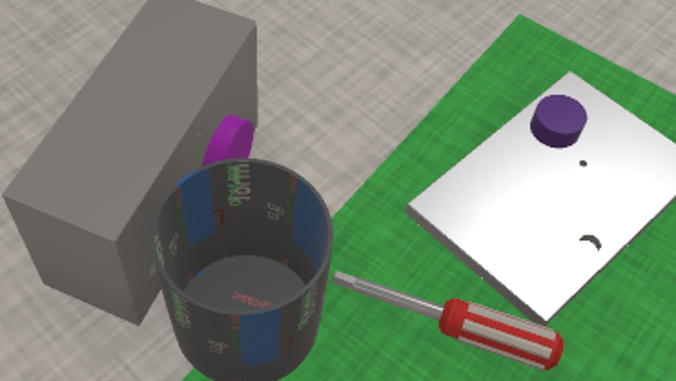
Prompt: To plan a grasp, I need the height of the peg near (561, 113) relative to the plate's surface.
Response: 12mm.

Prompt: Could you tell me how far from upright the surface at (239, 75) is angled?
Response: 0°.

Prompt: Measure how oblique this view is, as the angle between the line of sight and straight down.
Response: 34°.

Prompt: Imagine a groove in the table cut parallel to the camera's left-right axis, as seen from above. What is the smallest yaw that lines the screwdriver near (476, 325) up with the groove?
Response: 19°.

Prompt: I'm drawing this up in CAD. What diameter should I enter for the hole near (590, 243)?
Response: 10mm.

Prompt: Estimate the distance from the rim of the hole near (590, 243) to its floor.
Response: 6mm.

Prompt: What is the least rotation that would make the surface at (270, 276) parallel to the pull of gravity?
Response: 90°.

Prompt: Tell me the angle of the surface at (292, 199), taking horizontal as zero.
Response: 89°.

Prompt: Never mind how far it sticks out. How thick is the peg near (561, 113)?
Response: 25mm.

